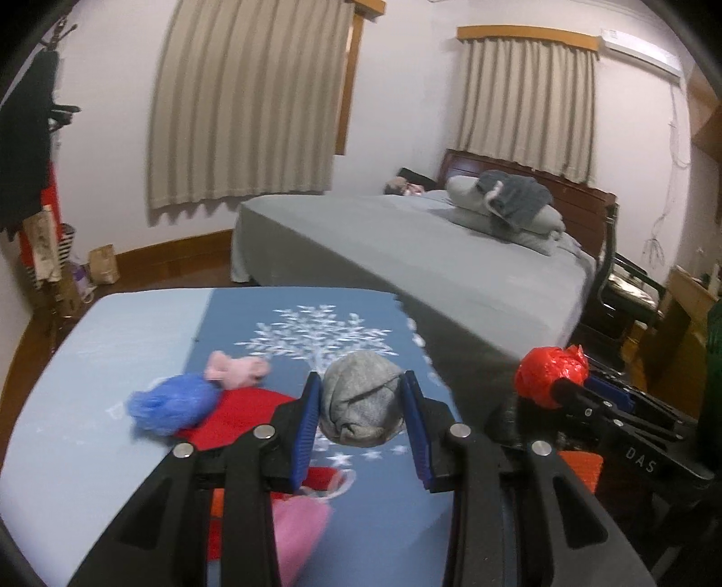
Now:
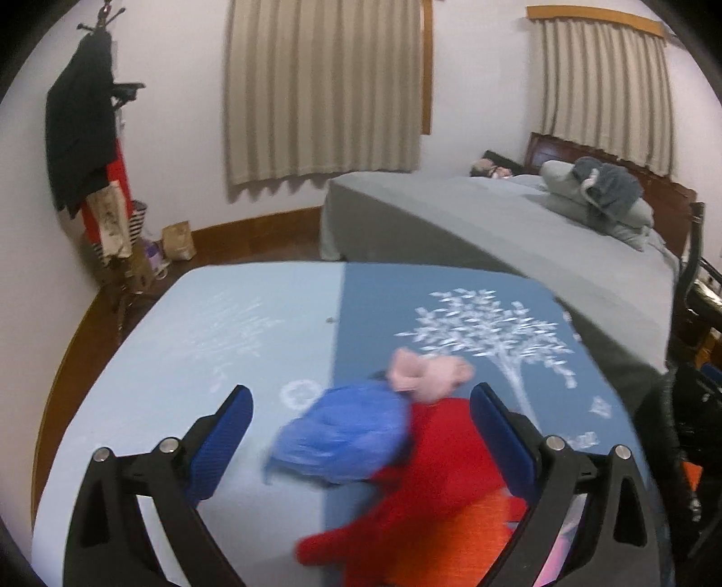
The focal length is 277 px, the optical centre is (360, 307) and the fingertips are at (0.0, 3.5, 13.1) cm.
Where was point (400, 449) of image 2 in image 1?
[201, 417]
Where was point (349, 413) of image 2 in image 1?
[167, 388]
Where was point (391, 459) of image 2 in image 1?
[192, 421]
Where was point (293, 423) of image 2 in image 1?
[136, 392]
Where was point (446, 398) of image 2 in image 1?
[246, 387]
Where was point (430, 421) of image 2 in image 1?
[226, 401]
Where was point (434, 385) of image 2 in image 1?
[235, 377]
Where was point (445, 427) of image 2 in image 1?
[233, 405]
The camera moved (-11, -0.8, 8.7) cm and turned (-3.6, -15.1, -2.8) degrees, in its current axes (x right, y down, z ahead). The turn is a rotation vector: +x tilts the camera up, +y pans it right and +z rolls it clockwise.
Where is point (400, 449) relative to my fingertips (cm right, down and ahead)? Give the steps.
In image 1: (201, 417)
Lens distortion: too large to triangulate
Depth by eye ≈ 14.0 cm
Right of the camera ≈ 2.2 cm
Down from the camera ≈ 8.0 cm
Offset = (right, down, depth) - fingertips = (2.2, 8.0, 14.0) - (0.0, 3.5, 13.1) = (2.2, 4.5, 0.9) cm
Between the fingers? no
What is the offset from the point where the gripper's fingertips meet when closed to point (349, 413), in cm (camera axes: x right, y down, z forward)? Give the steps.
In image 1: (167, 388)
Lens distortion: too large to triangulate
Depth by eye ≈ 14.7 cm
Right of the camera ≈ -0.6 cm
Down from the camera ≈ 6.0 cm
Offset = (right, down, depth) - fingertips = (-0.6, 6.0, 14.7) - (0.0, 3.5, 13.1) = (-0.6, 2.5, 1.6) cm
Between the fingers? no
